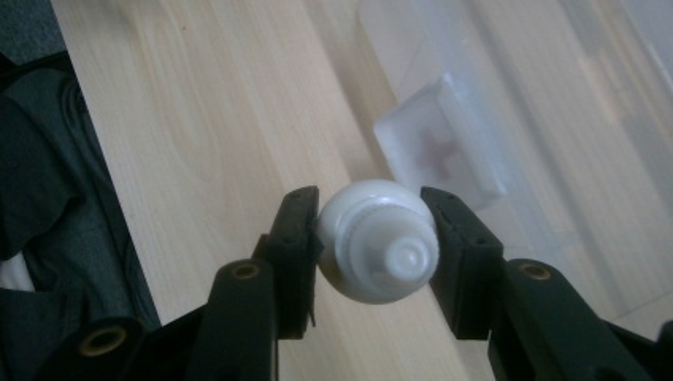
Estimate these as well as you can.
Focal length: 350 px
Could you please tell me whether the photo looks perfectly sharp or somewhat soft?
Somewhat soft and blurry.
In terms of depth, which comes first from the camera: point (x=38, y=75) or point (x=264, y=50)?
Point (x=264, y=50).
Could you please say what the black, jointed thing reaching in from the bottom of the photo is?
It is a robotic gripper with two fingers.
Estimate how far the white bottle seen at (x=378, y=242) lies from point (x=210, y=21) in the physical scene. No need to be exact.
25 centimetres.
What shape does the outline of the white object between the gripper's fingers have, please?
Its outline looks round.
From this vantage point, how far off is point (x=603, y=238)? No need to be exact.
25 centimetres.
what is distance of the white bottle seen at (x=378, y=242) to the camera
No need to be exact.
8 centimetres.
